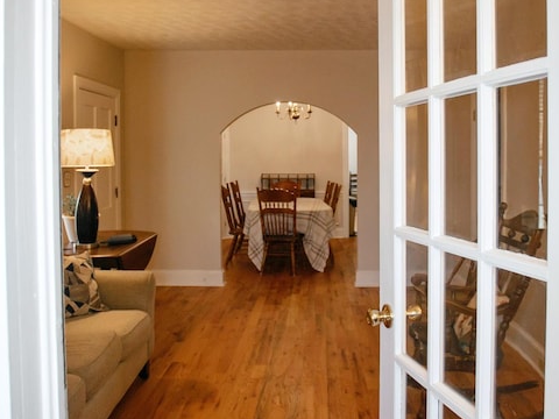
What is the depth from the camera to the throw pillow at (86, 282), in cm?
290.2
